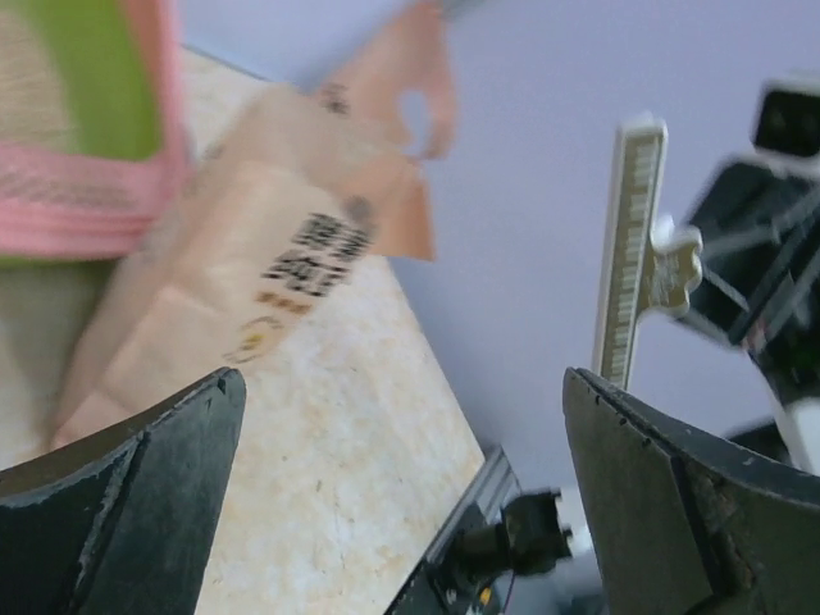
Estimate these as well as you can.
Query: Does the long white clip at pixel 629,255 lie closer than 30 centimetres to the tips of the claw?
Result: yes
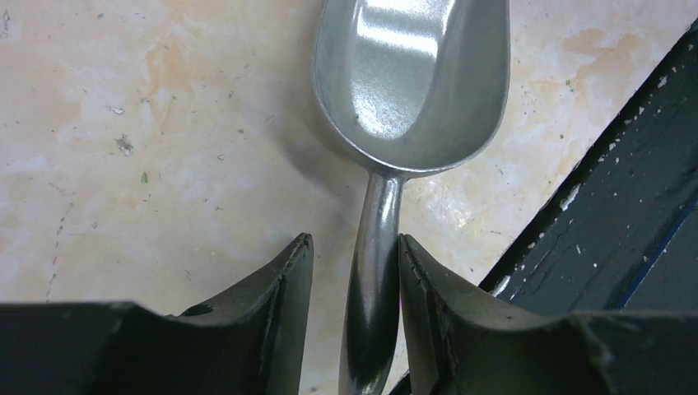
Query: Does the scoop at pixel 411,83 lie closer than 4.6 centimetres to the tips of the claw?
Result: no
